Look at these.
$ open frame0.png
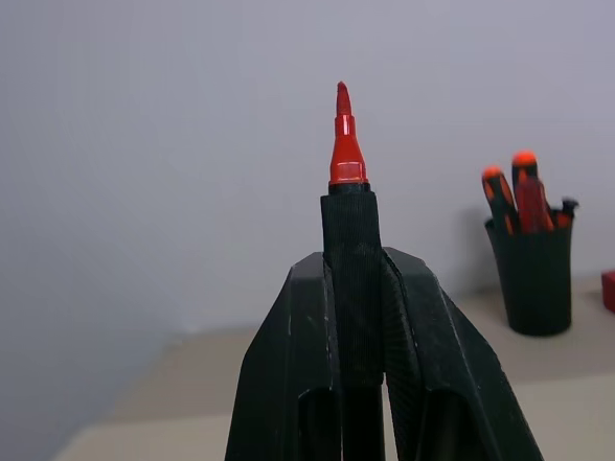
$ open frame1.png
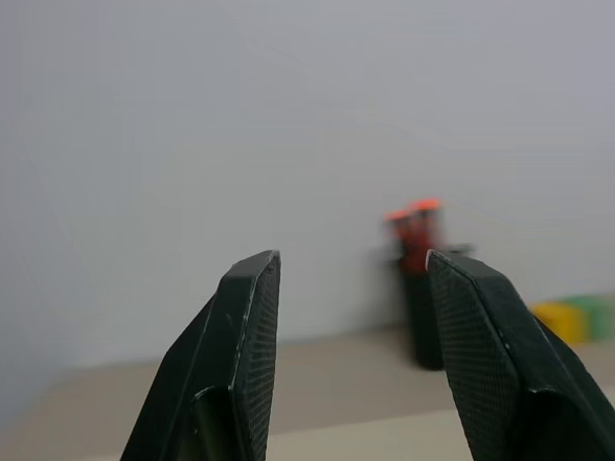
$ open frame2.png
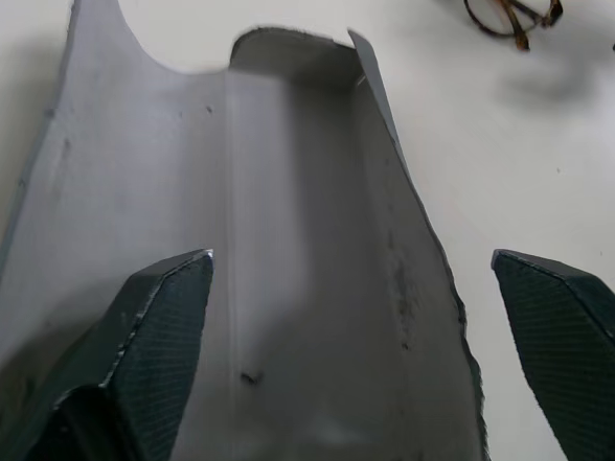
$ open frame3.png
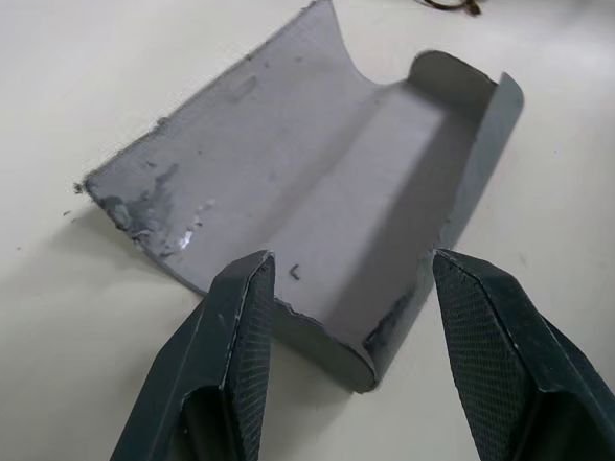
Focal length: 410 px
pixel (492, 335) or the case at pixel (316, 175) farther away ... case at pixel (316, 175)
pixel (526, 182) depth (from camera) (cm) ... 18.3
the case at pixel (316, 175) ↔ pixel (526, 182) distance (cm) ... 9.5
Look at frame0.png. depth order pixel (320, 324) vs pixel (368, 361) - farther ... pixel (368, 361)
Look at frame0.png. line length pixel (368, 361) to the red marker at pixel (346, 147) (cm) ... 5.0
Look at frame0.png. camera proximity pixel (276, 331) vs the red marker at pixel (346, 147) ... pixel (276, 331)
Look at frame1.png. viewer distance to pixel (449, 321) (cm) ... 8.7
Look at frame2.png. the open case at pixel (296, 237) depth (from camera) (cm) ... 14.2
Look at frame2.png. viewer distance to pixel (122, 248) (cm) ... 12.0
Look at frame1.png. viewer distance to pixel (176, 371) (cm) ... 6.4
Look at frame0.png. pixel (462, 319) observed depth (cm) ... 6.9
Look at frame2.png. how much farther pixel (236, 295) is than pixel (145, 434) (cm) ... 6.2
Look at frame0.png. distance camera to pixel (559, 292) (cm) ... 42.0
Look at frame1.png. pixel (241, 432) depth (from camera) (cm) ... 6.3
